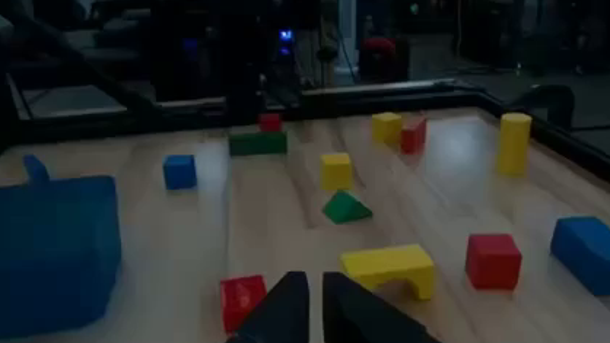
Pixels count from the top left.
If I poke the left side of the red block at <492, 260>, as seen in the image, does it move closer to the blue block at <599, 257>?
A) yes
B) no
A
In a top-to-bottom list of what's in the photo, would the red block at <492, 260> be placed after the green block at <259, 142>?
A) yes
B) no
A
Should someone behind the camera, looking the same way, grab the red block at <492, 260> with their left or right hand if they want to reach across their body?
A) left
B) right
A
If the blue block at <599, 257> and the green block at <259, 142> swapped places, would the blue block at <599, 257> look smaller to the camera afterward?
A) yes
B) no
A
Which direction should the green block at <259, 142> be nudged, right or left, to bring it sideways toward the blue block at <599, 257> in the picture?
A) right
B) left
A
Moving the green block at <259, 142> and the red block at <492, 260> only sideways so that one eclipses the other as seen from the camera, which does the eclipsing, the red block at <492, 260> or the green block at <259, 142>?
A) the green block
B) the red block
B
